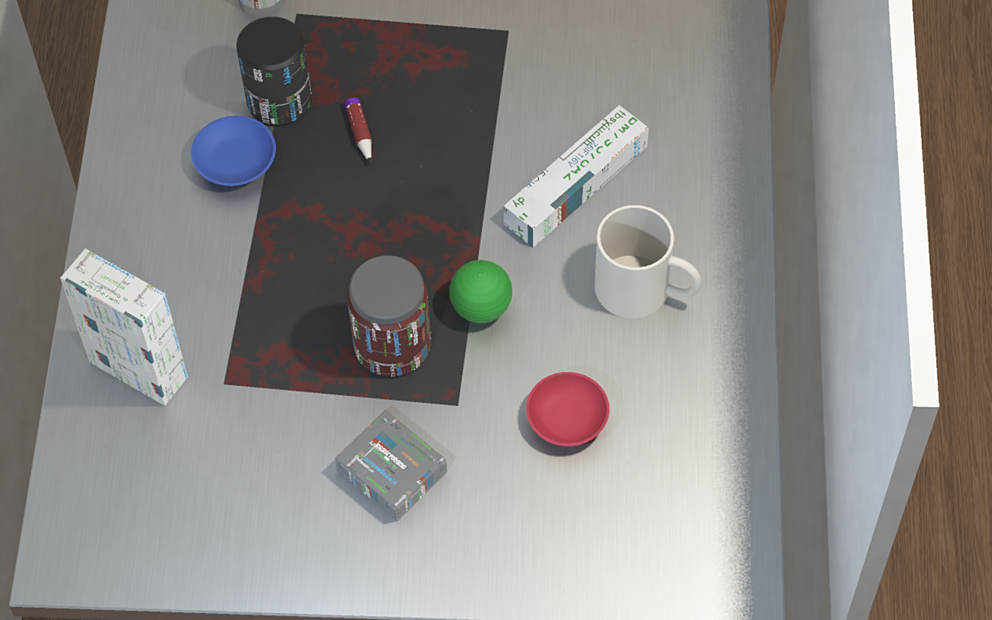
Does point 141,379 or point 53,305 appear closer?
point 141,379

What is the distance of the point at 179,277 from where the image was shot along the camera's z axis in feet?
7.886

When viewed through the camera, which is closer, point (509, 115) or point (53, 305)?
point (509, 115)

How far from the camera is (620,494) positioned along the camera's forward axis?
2.265 m

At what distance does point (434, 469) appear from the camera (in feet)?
7.378

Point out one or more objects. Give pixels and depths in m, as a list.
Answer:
- box (575, 176): 2.417 m
- marker (359, 126): 2.479 m

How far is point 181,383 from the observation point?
91.86 inches

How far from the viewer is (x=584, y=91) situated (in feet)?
8.273

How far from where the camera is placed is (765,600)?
2.204 meters

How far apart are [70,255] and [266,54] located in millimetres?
306

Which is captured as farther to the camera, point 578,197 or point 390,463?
point 578,197

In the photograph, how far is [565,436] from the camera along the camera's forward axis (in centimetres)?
229.4

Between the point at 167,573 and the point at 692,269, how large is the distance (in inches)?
24.34

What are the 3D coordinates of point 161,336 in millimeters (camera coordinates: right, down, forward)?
(-336, 27, 2234)

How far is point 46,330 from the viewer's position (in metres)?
3.193

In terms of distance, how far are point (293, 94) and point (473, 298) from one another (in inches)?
13.13

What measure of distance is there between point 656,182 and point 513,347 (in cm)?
26.2

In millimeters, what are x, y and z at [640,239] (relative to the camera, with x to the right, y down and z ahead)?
(154, -75, 2376)
